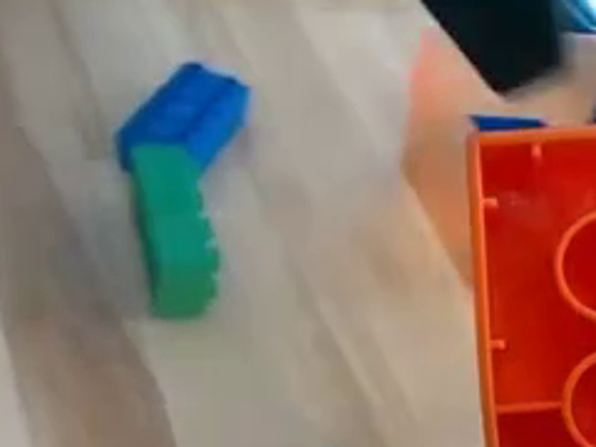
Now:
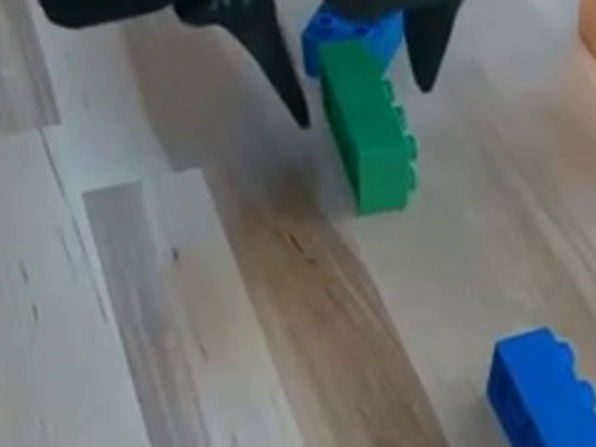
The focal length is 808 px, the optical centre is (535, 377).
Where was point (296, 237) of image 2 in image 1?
[81, 336]
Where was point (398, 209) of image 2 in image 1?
[195, 319]
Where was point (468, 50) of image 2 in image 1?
[288, 167]
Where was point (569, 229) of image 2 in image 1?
[370, 355]
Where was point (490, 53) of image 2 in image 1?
[314, 173]
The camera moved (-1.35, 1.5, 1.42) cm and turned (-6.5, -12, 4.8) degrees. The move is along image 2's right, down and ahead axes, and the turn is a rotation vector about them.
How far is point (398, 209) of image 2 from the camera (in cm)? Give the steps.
Match in image 1: (195, 319)
Lens distortion: small
Corrected for the turn = (195, 319) rotated by (6.5, 12, -4.8) degrees = (371, 253)
Shift in y = 253 − 209 = 44 px
Pixels from centre = 253 − 377 = -124 px
Depth = (focal length × move down − pixels from centre × move ahead) / shift = (808 × 1.5 − (-124) × 1.42) / 44 = (1212 − (-176.08)) / 44 = 1388.08 / 44 = 31.5 cm
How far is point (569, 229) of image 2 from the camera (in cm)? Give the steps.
Match in image 1: (370, 355)
Lens distortion: small
Corrected for the turn = (370, 355) rotated by (6.5, 12, -4.8) degrees = (536, 271)
Shift in y = 271 − 229 = 42 px
Pixels from centre = 271 − 377 = -106 px
Depth = (focal length × move down − pixels from centre × move ahead) / shift = (808 × 1.5 − (-106) × 1.42) / 42 = (1212 − (-150.52)) / 42 = 1362.52 / 42 = 32.4 cm
